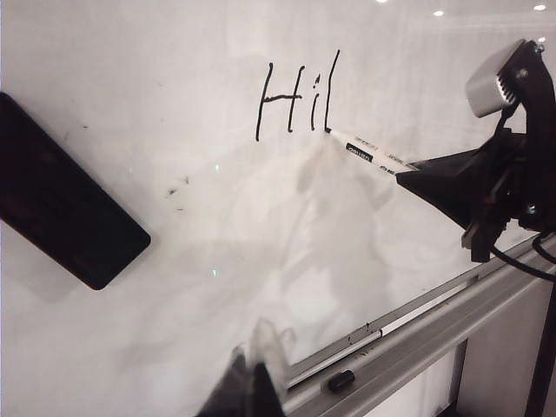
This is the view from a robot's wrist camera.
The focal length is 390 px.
How far away along the pointing direction is the whiteboard seen at <276, 228> from the gripper fingertips? A rough figure will do.
253 mm

